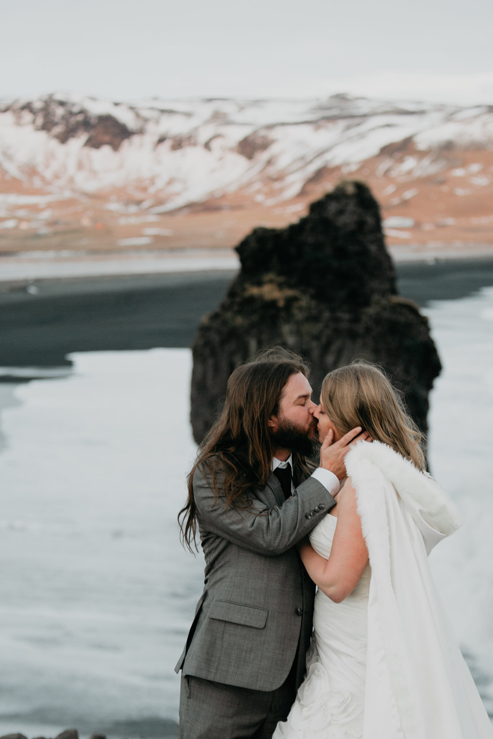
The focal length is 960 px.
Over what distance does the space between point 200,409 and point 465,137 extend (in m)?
23.9

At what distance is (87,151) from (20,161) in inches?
83.2

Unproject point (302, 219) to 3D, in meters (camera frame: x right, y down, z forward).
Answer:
(0.83, -2.23, 14.43)

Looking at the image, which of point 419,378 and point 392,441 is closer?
point 392,441

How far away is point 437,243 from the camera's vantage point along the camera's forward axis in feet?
117

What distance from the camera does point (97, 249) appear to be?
3103cm

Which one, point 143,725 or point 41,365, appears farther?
point 41,365

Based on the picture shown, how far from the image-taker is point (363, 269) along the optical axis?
13849 millimetres

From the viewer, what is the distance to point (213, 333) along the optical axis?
1473 cm

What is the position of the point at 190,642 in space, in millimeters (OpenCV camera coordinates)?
(-172, 837, 2893)

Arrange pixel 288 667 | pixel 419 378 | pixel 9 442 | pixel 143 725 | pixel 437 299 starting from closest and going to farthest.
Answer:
pixel 288 667, pixel 143 725, pixel 419 378, pixel 9 442, pixel 437 299

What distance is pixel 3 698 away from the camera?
11.0 meters

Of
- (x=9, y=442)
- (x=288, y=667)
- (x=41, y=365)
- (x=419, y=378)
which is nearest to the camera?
(x=288, y=667)

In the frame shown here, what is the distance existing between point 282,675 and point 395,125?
31806 mm

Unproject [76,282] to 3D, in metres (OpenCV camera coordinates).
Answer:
(-5.31, -2.69, 30.60)

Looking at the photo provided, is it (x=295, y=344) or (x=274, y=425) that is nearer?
(x=274, y=425)

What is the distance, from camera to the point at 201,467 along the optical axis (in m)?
2.88

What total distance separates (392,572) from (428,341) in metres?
10.9

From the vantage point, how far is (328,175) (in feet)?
107

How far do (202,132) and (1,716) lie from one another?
82.2 ft

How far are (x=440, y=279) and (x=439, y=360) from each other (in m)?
24.7

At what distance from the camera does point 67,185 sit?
32.4 metres

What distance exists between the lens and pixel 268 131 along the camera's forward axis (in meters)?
32.0
